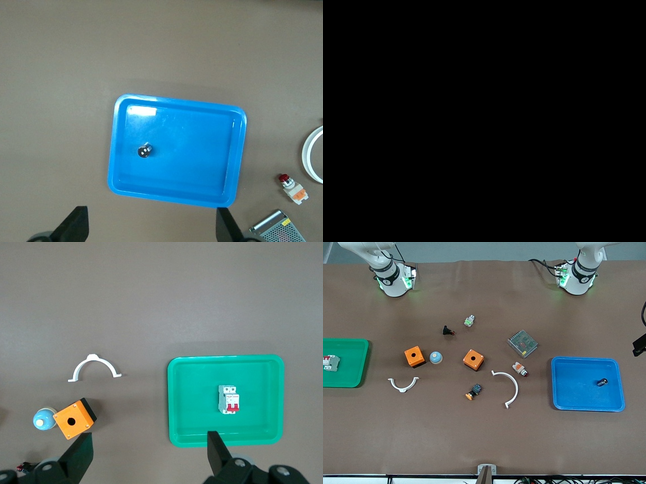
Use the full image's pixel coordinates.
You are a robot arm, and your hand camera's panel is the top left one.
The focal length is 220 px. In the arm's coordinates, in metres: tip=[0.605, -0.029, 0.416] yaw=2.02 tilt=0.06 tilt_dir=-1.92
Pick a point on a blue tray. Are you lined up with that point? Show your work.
Blue tray: pixel (175, 193)
Spot straight below the gripper: (169, 153)
Offset right in the picture ≈ 0.017 m
Offset up in the picture ≈ -0.108 m
Picture right, in the arm's axes = (cos(yaw), sin(yaw)) = (cos(2.02), sin(2.02)) = (-0.434, 0.901)
Picture up, in the arm's axes = (-sin(yaw), cos(yaw)) = (-0.901, -0.434)
Move = offset right · picture right + offset up · picture up = 0.017 · (-0.434, 0.901) + (-0.108) · (-0.901, -0.434) = (0.090, 0.062) m
Goal = tip + move = (0.605, -0.029) + (0.090, 0.062) = (0.695, 0.033) m
Distance to move = √(0.090² + 0.062²) = 0.109 m
Lined up (within 0.02 m)? 0.109 ≥ 0.02, so no
